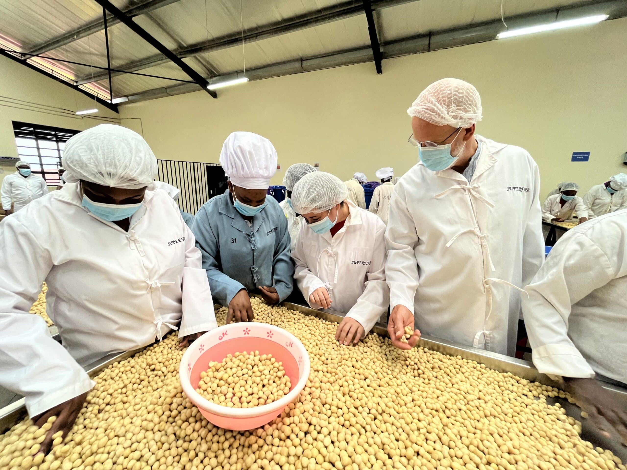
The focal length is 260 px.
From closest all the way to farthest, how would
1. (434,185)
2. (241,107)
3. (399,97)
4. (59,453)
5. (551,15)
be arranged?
(59,453), (434,185), (551,15), (399,97), (241,107)

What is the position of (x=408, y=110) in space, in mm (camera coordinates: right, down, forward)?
(422, -555, 1151)

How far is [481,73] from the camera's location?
5.48 meters

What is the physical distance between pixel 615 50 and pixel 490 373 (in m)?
7.03

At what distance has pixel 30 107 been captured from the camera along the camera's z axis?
28.2 feet

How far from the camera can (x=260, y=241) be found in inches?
56.6

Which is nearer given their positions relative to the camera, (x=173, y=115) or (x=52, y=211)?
(x=52, y=211)

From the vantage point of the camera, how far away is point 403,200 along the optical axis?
1.25 meters

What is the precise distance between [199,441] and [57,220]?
0.79 m

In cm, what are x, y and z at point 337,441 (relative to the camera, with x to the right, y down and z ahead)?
(6, 56, 71)

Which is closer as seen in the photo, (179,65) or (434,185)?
(434,185)

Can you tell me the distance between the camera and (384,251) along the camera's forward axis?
1.42 metres

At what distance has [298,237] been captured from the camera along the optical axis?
159cm

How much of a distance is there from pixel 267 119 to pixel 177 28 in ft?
9.72

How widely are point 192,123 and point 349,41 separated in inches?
244

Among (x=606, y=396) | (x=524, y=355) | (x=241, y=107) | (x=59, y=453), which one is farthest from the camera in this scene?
(x=241, y=107)

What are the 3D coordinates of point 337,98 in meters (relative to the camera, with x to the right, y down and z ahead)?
(0.63, -3.67, 6.96)

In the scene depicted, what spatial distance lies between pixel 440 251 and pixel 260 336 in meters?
0.85

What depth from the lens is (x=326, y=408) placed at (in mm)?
792

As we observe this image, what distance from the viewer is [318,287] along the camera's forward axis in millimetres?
1322

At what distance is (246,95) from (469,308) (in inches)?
353

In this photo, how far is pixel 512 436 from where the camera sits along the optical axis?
0.72 m

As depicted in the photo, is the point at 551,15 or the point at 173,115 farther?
the point at 173,115
